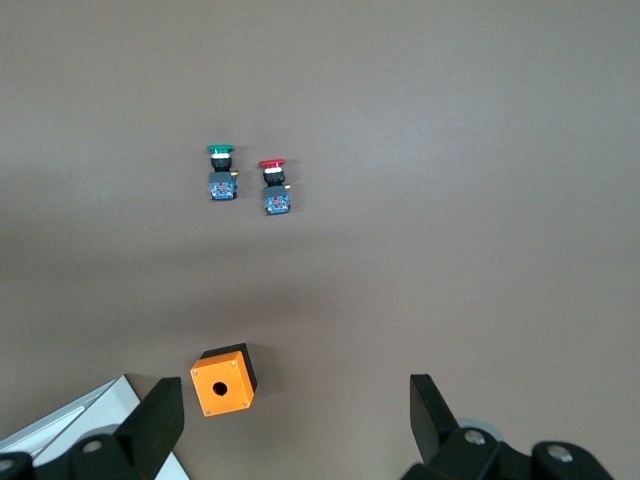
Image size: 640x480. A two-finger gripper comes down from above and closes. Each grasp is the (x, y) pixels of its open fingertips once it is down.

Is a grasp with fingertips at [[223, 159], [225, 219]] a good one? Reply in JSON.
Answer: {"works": false, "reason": "finger_hits_object"}

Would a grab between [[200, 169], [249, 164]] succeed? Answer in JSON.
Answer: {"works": true}

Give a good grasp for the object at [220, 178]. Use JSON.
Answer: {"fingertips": [[206, 172], [244, 172]]}

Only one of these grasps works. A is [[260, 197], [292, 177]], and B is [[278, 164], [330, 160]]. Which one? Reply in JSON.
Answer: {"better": "A", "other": "finger_hits_object"}

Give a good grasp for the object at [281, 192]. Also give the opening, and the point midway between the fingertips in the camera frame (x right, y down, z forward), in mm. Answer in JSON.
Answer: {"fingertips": [[258, 187], [296, 184]], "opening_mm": 57, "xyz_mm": [-67, -82, 579]}

